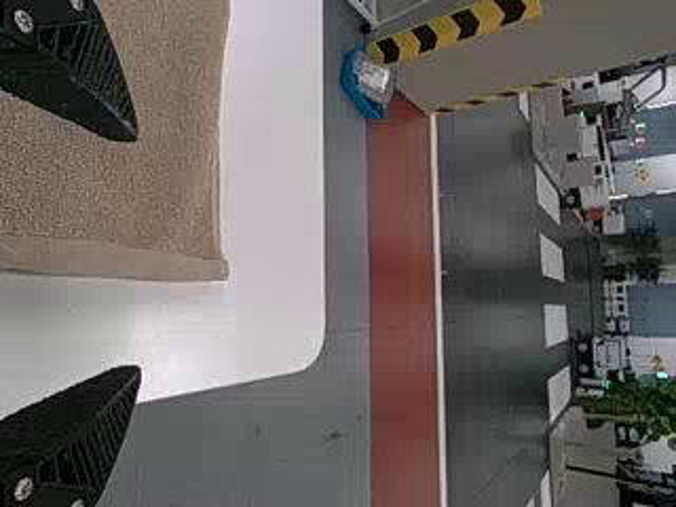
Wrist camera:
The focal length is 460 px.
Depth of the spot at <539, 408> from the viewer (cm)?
534.9cm.
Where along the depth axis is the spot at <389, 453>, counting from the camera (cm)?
223.2cm.
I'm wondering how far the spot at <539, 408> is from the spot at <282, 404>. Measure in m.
4.707m.
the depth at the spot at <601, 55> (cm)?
224.6cm.
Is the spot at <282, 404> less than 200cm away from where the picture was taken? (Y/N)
Y.
